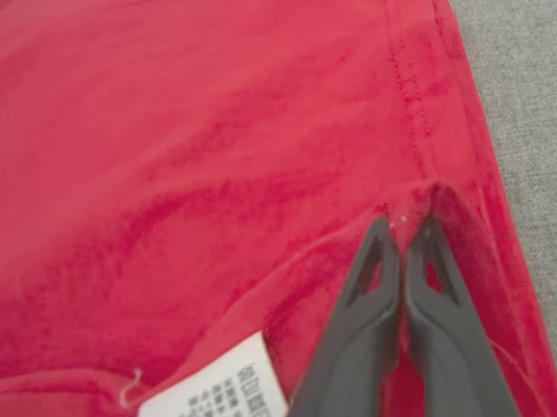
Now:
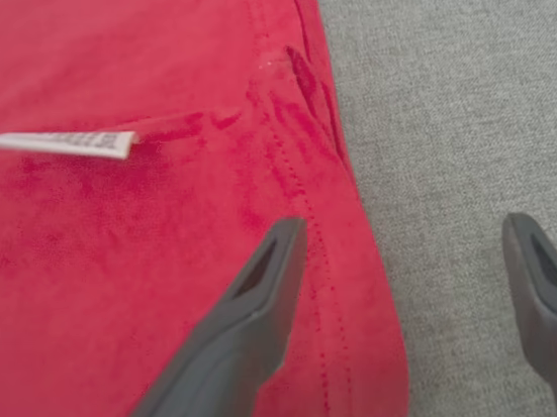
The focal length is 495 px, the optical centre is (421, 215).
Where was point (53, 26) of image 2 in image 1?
[188, 78]
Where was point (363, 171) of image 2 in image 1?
[535, 260]
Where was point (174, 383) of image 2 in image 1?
on the gripper
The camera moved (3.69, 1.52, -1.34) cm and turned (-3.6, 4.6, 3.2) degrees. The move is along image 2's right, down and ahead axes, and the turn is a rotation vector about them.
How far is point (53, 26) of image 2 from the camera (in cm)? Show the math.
Match in image 1: (188, 78)
Lens distortion: too large to triangulate
Estimated depth ~ 18.2 cm
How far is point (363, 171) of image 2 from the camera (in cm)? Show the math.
Match in image 1: (535, 260)
Lens distortion: small
Without the rotation = (535, 260) rotated by (3.6, -4.6, -3.2) degrees = (495, 223)
Shift in x = 495 - 363 = 132 px
Pixels from centre = 495 - 421 = 74 px
Depth = (focal length * move right - pixels from centre * move ahead) / shift = (495 * 3.69 - 74 * (-1.34)) / 132 = (1826.55 - (-99.16)) / 132 = 1925.71 / 132 = 14.6 cm
